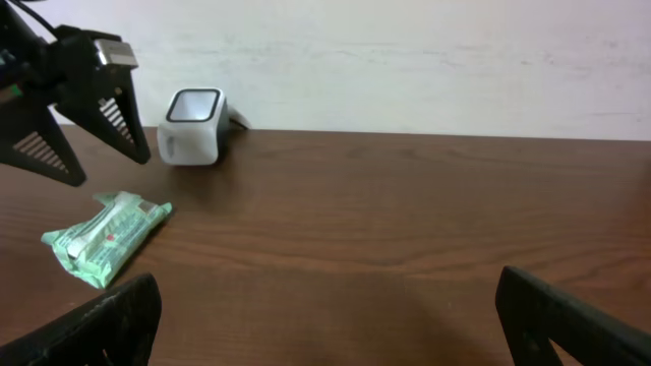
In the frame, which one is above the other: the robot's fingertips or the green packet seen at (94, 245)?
the green packet seen at (94, 245)
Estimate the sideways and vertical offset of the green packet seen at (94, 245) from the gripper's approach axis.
left by 0.208 metres, down by 0.105 metres
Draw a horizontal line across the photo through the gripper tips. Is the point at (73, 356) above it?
no
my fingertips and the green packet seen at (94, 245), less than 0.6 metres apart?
yes
